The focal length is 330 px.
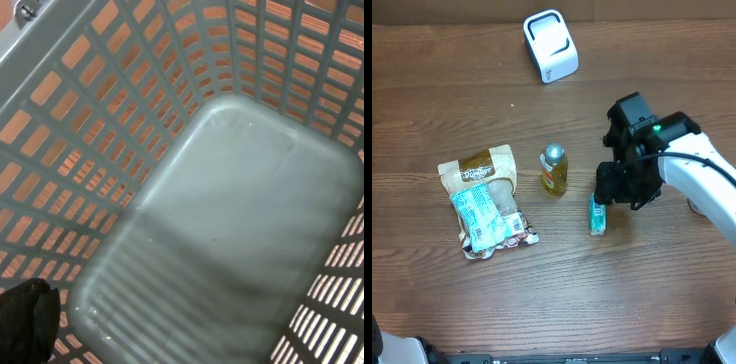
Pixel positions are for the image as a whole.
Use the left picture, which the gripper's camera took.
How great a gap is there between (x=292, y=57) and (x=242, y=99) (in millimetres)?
97

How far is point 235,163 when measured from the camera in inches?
14.04

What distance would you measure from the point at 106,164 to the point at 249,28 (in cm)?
17.4

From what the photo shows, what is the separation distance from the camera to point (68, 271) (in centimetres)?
33.3

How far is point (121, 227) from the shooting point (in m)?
0.363

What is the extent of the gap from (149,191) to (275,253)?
0.149m

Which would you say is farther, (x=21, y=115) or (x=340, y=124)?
(x=340, y=124)

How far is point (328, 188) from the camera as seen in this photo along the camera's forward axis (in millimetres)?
326

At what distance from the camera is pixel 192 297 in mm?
326

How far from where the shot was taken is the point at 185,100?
353 millimetres

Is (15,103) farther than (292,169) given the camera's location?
No

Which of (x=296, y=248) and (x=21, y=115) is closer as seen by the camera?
(x=21, y=115)

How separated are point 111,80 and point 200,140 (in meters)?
0.135

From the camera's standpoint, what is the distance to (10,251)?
26.2 centimetres

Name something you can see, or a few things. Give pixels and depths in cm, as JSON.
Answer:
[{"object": "basket", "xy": [90, 152], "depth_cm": 28.4}]

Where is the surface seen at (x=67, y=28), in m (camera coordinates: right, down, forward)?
(-0.068, -0.092, 0.202)

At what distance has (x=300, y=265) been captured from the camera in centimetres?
31.1

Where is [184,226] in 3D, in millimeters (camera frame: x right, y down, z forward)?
(3, 47, 350)
